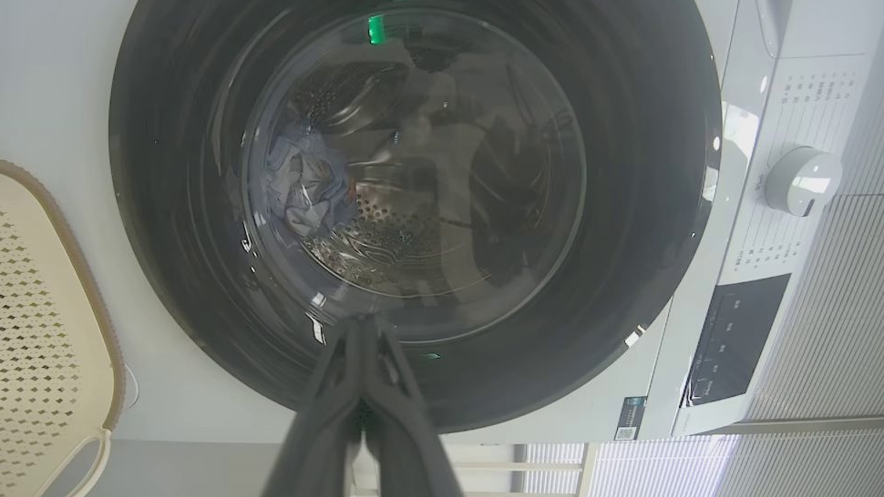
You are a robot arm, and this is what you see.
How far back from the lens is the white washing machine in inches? 13.9
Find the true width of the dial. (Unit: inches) 2.0
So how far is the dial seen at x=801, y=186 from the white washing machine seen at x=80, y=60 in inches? 23.3
